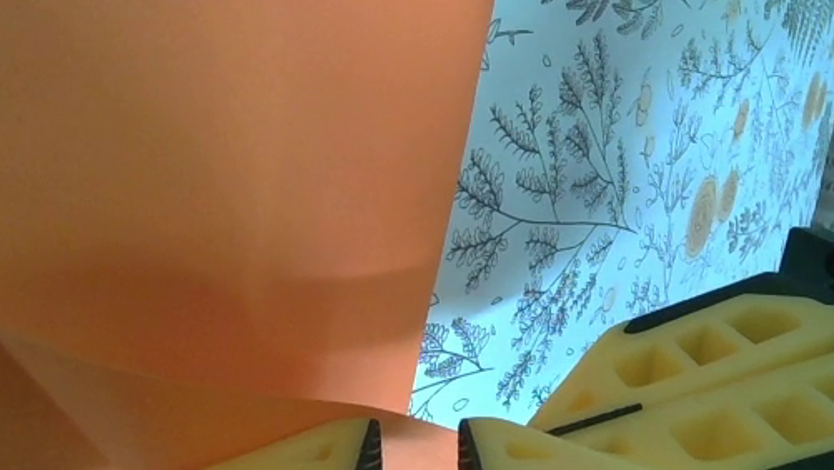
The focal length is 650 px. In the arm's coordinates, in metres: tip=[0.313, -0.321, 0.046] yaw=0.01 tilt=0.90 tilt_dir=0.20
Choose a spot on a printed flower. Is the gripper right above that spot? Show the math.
Printed flower: pixel (704, 207)
Going straight down, the gripper lands at: (283, 374)
Gap right in the image ~ 0.241 m
Gap up in the image ~ -0.030 m, ignoring height (the point only appears above the landing spot because of the viewpoint)
Image right, in the arm's axes = (cos(yaw), sin(yaw)) = (cos(0.01), sin(0.01)) = (1.000, 0.010)
Image up, in the arm's axes = (-sin(yaw), cos(yaw)) = (-0.010, 1.000)
Move = gap right * image right + gap up * image up = 0.241 * (1.000, 0.010) + (-0.030) * (-0.010, 1.000) = (0.241, -0.028) m
New position = tip + move = (0.313, -0.321) + (0.241, -0.028) = (0.554, -0.349) m
Distance to move = sqrt(0.241**2 + (-0.028)**2) = 0.243 m
Lined up (within 0.02 m)? 0.243 >= 0.02, so no
